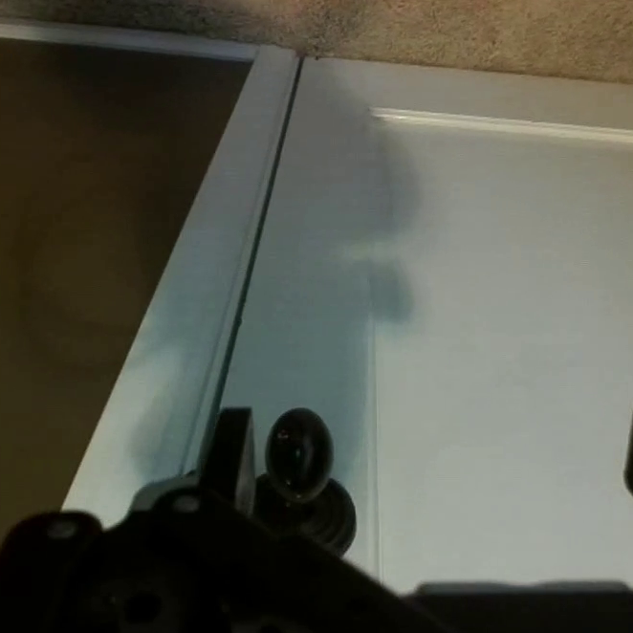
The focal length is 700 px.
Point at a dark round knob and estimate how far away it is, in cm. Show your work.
Location: (295, 450)
Edges: (299, 408), (299, 502)
Apparent span = 502 - 408 = 94 px
Physical span ≈ 4.8 cm
Depth = focal length * physical span / apparent span = 700 * 4.8 / 94 = 35.7 cm
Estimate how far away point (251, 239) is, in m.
0.603
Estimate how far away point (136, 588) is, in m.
0.113
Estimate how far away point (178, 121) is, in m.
0.823
